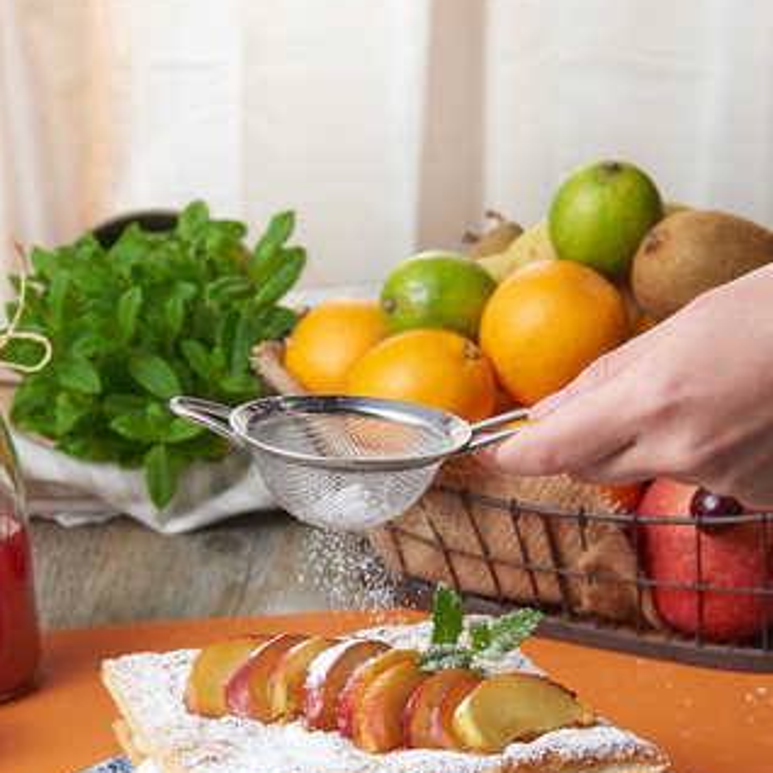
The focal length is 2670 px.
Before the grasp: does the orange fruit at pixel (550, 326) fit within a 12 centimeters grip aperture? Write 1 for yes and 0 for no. 1
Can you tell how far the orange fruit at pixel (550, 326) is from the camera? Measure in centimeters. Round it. 121 centimeters
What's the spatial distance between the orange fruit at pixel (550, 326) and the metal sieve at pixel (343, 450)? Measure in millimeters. 191 millimeters
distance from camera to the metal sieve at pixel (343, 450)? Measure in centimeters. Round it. 106 centimeters
